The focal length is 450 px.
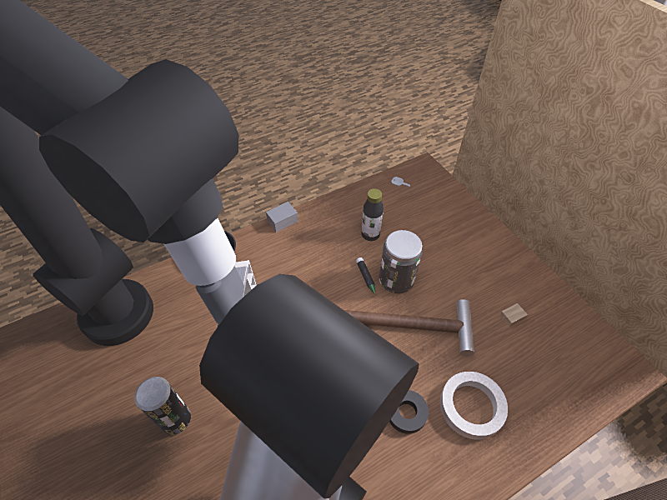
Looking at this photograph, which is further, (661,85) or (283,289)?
(661,85)

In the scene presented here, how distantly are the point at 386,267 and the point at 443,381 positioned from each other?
9.37 inches

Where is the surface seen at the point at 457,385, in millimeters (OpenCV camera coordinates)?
(220, 241, 799)

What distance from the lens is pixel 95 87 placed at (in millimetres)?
341

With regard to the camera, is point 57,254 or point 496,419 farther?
point 496,419

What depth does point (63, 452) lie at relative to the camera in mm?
753

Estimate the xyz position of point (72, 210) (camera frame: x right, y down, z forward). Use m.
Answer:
(-0.373, -0.057, 0.642)

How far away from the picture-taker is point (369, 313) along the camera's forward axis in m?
0.886

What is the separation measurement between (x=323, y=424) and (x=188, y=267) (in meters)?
0.236

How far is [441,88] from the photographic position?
2521mm

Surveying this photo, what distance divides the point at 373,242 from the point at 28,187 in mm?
668

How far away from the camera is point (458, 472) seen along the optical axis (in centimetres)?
73.5

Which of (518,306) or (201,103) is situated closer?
(201,103)

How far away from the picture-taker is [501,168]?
118.6 centimetres

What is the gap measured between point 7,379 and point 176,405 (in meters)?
0.372

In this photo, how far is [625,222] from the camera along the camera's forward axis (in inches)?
36.60

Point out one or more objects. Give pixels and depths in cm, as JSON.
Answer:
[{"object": "block", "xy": [282, 217], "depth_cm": 103.0}, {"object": "bottle", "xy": [373, 215], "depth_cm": 95.9}]

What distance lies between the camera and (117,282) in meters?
0.797
